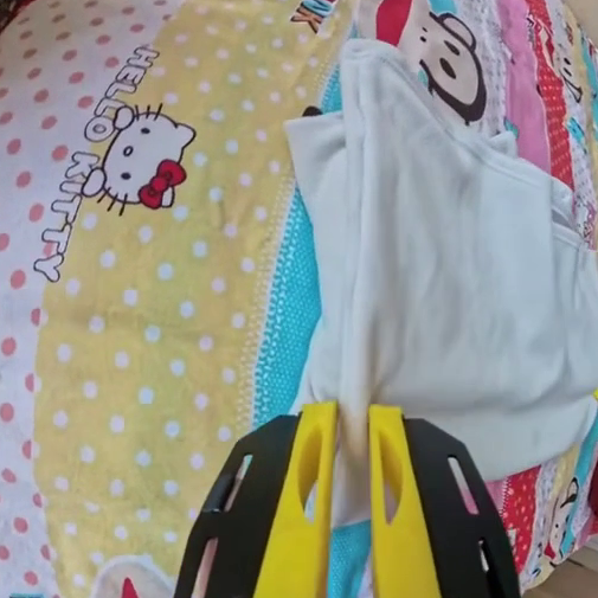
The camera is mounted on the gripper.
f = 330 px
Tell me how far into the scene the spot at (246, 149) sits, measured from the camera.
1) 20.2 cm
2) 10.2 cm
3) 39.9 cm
1)
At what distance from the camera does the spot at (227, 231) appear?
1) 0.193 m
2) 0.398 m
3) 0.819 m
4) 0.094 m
1)
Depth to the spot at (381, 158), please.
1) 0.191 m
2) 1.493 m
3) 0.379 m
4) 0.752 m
1)
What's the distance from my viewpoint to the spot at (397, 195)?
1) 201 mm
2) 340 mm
1)
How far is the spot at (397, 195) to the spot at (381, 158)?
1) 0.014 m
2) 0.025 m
2)
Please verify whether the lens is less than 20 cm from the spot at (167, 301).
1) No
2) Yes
2)
